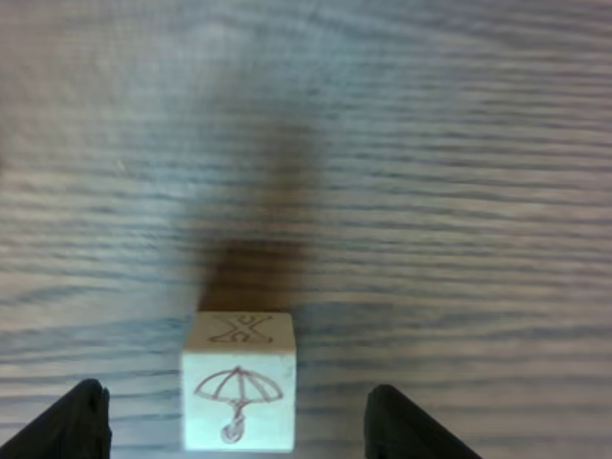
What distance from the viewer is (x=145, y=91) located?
0.137 m

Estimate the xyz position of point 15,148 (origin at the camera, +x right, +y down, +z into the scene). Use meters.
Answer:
(-0.090, -0.025, 0.136)

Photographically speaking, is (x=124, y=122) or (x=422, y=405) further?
(x=422, y=405)

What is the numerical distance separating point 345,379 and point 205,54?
111 millimetres

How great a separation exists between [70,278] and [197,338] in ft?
0.164

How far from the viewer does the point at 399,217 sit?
0.151 meters

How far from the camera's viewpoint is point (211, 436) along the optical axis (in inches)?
4.75

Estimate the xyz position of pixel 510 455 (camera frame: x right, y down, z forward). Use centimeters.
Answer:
(6.9, 7.7, 16.9)

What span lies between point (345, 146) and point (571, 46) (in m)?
0.071

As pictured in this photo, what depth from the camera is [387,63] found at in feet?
0.468

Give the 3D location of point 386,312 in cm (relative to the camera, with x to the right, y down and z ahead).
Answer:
(2.5, 2.6, 15.6)

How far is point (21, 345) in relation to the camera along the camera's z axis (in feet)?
0.482

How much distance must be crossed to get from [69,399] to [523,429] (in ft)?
0.490

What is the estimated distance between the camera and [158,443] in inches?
6.19

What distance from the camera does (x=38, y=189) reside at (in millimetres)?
139

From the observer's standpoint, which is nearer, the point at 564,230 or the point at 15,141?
the point at 15,141

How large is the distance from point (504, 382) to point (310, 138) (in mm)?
102

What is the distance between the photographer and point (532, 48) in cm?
14.6

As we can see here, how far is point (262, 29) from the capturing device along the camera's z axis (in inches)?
5.41

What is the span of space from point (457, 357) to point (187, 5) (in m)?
0.138
